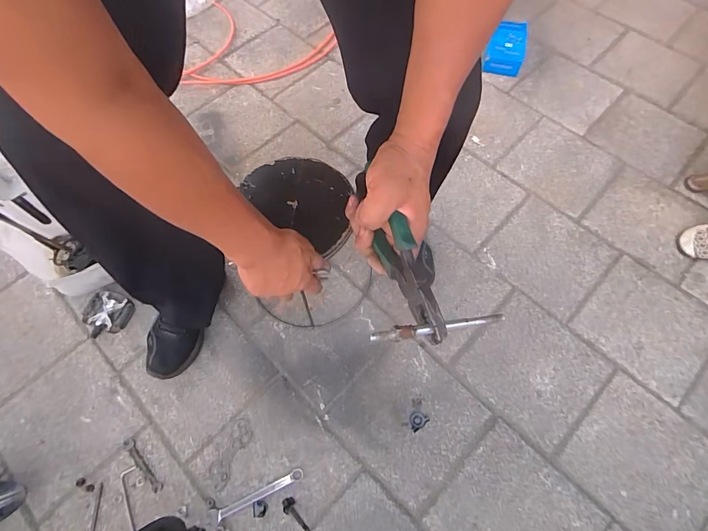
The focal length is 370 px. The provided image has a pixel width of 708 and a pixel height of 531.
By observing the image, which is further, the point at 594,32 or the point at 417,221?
the point at 594,32

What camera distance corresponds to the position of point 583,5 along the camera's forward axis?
1.23 m

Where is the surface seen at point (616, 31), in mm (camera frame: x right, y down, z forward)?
(837, -745, 1168)

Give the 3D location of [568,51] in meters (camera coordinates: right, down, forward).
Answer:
(0.659, -0.658, 1.130)

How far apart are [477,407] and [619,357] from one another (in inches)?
12.63

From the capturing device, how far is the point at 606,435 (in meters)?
0.71

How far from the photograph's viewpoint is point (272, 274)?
0.48 metres

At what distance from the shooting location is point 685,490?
2.184 ft

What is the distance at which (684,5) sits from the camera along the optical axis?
1.23m

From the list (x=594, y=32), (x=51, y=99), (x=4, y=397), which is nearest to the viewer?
(x=51, y=99)

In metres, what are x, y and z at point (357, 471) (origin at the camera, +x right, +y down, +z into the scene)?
(0.006, 0.392, 0.699)

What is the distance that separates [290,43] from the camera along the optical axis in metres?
1.20

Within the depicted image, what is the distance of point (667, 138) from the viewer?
39.48 inches

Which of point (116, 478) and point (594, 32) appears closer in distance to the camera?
point (116, 478)

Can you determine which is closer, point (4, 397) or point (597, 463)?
point (597, 463)

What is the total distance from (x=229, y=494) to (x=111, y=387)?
339 millimetres

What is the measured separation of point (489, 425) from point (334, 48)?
1134 millimetres

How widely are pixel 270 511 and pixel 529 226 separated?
2.734 feet

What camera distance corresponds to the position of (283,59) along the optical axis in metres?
1.18

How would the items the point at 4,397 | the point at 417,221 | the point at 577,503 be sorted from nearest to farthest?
the point at 417,221, the point at 577,503, the point at 4,397

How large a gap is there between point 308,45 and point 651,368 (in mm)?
1273

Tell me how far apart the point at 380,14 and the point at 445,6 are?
0.554 ft

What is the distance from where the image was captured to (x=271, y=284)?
19.62 inches
